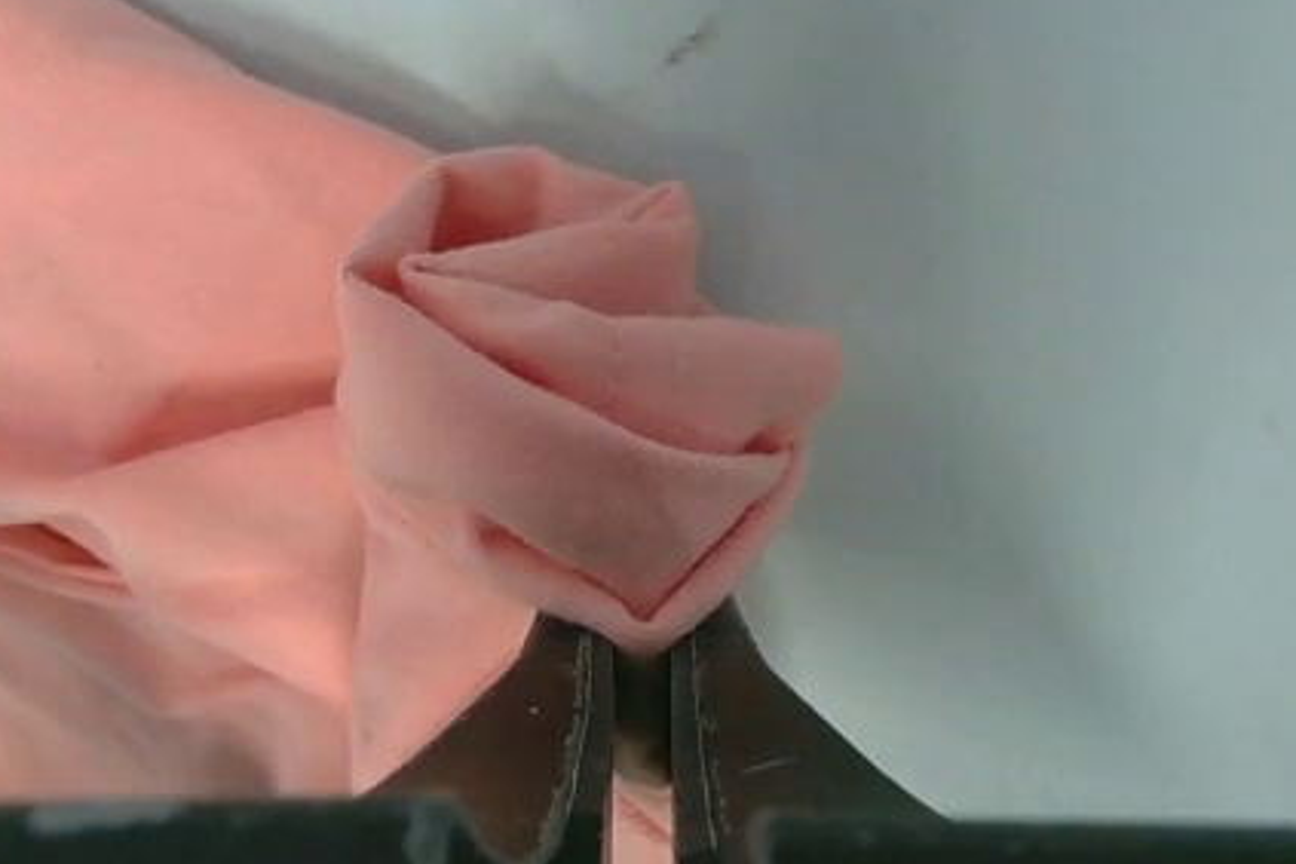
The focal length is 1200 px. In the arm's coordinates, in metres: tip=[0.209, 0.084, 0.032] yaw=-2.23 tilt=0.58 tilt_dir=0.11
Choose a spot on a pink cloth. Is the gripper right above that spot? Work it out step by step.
Pink cloth: at (151, 427)
Where the gripper would land: (694, 540)
Error right in the picture ≈ -0.080 m
Error up in the picture ≈ 0.008 m
Picture right, in the arm's axes = (cos(yaw), sin(yaw)) = (cos(-2.23), sin(-2.23)) = (-0.612, -0.790)
Picture up, in the arm's axes = (-sin(yaw), cos(yaw)) = (0.790, -0.612)
Move = error right × picture right + error up × picture up = -0.080 × (-0.612, -0.790) + 0.008 × (0.790, -0.612) = (0.055, 0.058) m
Target = tip + move = (0.209, 0.084) + (0.055, 0.058) = (0.264, 0.142) m
Distance to move = √(0.055² + 0.058²) = 0.080 m
Lined up (within 0.02 m)? 0.080 ≥ 0.02, so no
